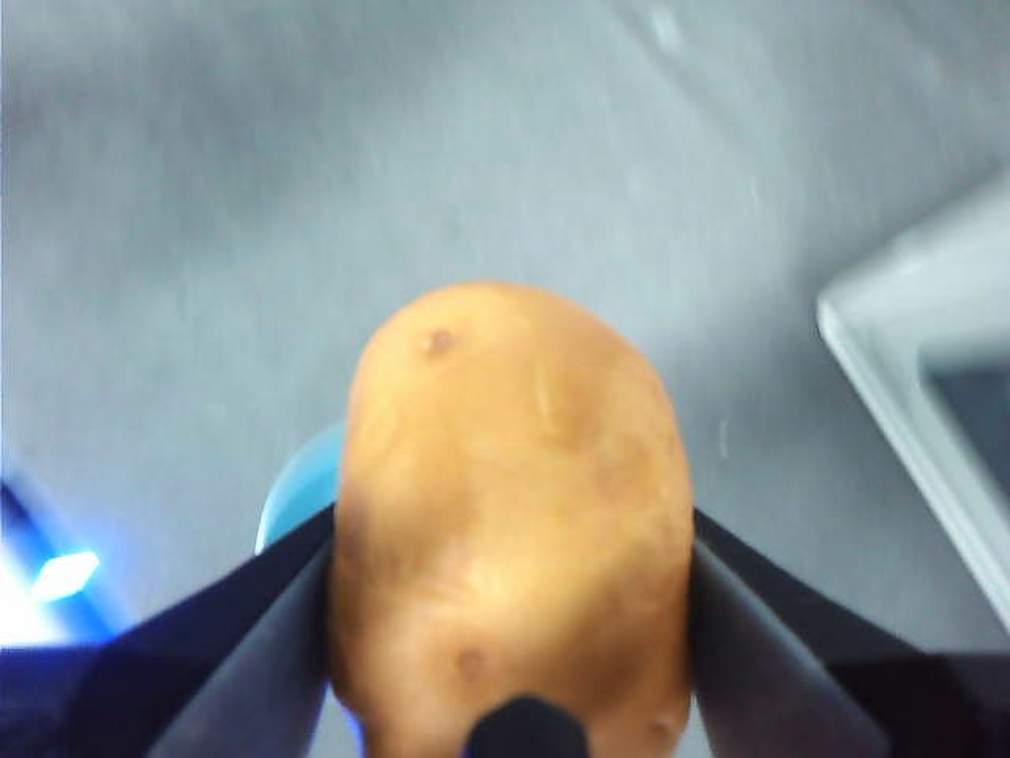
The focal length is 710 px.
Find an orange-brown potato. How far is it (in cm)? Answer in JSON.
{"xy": [513, 520], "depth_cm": 8.7}
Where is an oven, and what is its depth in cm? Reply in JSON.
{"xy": [930, 395], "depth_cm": 34.9}
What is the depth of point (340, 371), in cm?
37.1
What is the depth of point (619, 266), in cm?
39.6
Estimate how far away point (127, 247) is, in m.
0.359
